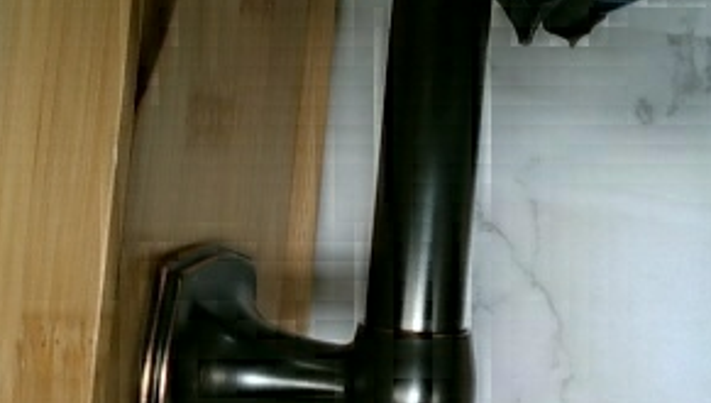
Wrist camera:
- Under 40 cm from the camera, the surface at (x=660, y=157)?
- Yes.
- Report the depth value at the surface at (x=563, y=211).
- 23.4 cm.
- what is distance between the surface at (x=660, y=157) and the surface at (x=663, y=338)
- 5.5 cm.
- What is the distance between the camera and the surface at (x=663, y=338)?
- 22.7 cm.
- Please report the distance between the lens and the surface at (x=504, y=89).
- 23.9 cm.
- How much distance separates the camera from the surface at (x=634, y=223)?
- 23.0 cm.
